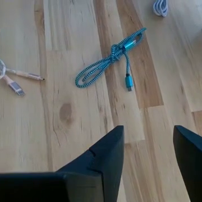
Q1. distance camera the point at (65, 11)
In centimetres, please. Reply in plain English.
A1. The z-distance from the camera to the point at (65, 11) is 34.3 cm.

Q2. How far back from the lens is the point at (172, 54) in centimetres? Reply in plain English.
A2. Seen from the camera, the point at (172, 54) lies at a depth of 32.1 cm.

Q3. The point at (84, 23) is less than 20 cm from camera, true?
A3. No

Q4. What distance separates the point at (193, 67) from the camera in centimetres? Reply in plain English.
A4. The point at (193, 67) is at a depth of 31.3 cm.

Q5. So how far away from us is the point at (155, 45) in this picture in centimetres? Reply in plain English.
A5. From the lens, the point at (155, 45) is about 32.6 cm away.

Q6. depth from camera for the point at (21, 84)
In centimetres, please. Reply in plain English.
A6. The point at (21, 84) sits 29.3 cm from the camera.

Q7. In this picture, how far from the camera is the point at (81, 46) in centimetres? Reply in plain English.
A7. The distance from the camera to the point at (81, 46) is 31.9 cm.

